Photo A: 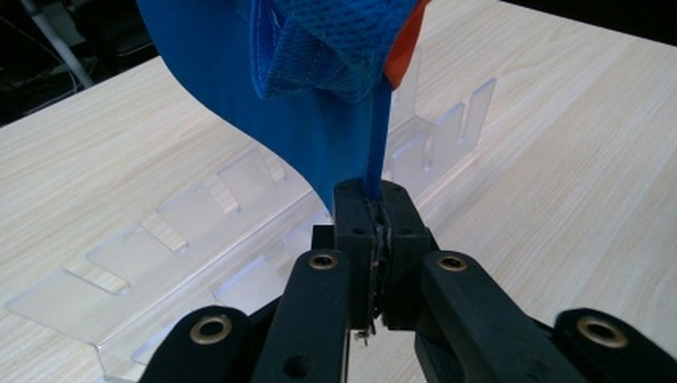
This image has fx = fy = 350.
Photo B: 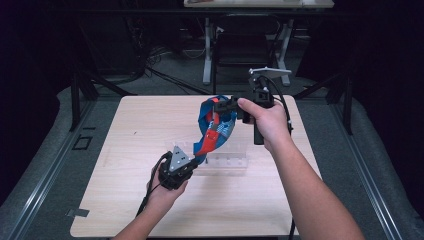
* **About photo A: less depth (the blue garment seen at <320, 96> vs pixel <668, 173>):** The blue garment seen at <320, 96>.
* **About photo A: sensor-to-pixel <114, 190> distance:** 29.1 cm.
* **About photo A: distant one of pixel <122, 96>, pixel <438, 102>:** Pixel <122, 96>.
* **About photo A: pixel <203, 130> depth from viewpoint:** 33.2 cm.
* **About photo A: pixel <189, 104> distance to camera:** 36.1 cm.
